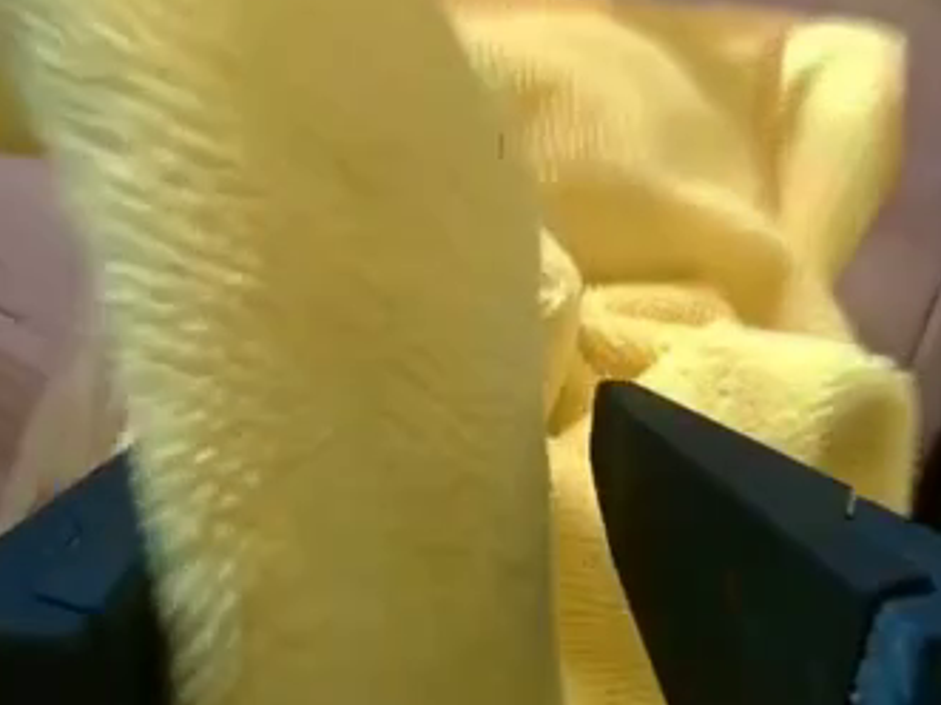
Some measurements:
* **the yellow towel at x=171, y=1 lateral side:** left
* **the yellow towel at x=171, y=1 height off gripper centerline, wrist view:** up by 4.9 cm
